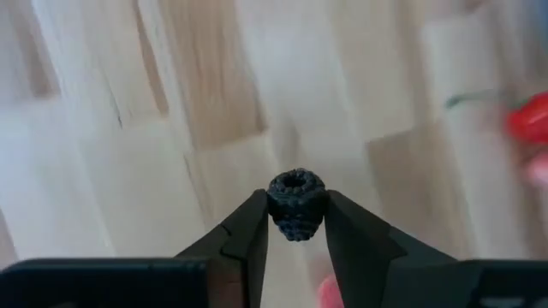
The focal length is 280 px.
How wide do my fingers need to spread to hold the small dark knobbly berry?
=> 22 millimetres
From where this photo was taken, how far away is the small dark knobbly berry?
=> 96 millimetres
